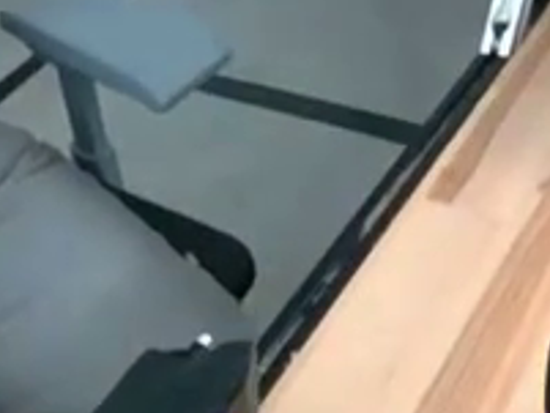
Input: Let me know the depth of the surface at 192,252.
A: 0.88m B: 1.44m
Output: A
Input: What's the depth to the surface at 343,135?
A: 1.07m B: 1.87m
Output: B
Input: What's the 3D distance the surface at 192,252 to the surface at 491,129?
A: 0.81m B: 0.45m
Output: B
Input: What's the depth to the surface at 447,222?
A: 0.23m B: 0.12m C: 0.44m D: 0.86m
Output: C
Input: Which one is more in the foreground, the surface at 491,129 or the surface at 348,157?
A: the surface at 491,129 B: the surface at 348,157
Output: A
